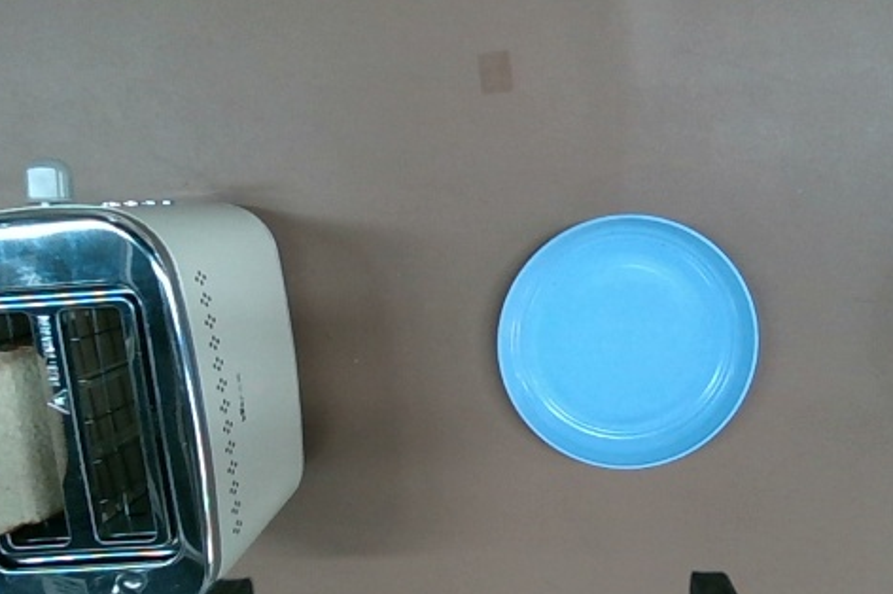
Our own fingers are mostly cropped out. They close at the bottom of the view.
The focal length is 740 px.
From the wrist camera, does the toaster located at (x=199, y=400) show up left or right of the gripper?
left
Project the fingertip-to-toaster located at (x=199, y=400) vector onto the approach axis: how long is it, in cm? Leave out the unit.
25.3
